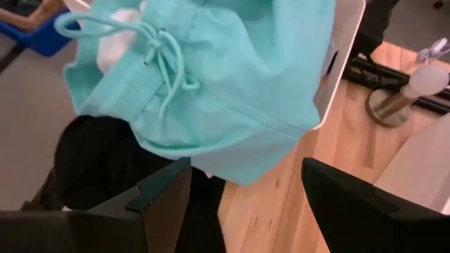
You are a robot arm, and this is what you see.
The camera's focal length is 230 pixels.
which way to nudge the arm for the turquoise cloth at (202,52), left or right left
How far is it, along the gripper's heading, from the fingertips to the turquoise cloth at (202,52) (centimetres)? 15.2
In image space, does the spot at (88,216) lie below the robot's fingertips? yes
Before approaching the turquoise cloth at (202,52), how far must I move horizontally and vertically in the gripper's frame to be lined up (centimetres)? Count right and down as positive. [-3.7, -4.9]
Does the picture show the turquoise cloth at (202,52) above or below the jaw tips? above
